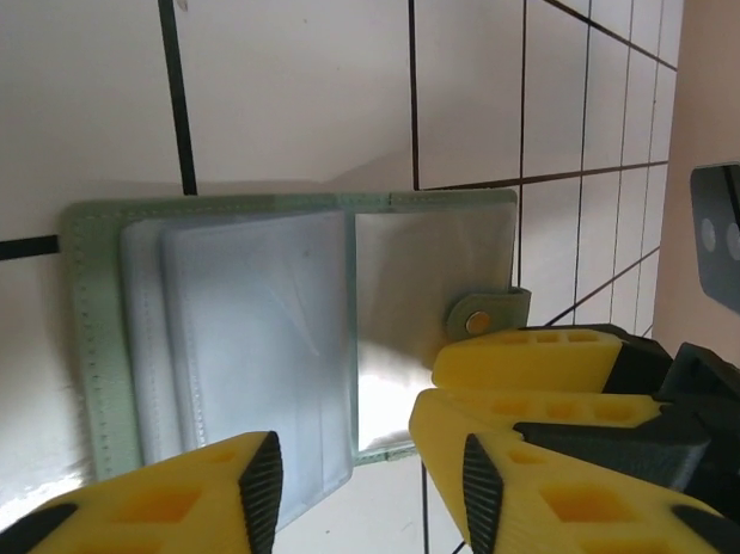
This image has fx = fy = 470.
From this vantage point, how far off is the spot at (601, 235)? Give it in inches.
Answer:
The camera is 15.6 inches from the spot at (601, 235).
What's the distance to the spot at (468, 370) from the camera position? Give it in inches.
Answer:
It's roughly 6.7 inches from the lens.
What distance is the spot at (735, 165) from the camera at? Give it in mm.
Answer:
Roughly 128 millimetres from the viewpoint.
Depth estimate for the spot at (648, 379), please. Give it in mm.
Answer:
About 157 millimetres.
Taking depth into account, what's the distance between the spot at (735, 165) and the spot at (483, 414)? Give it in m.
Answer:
Somewhere around 0.096 metres.
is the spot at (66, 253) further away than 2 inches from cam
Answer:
Yes
